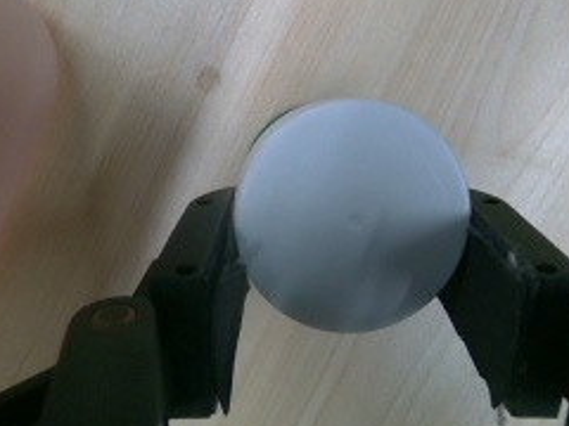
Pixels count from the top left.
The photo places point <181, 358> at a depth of 7.6 cm.
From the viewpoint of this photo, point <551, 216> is 15.1 cm away.
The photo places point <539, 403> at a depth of 7.7 cm.
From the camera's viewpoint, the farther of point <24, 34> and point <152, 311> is point <24, 34>.
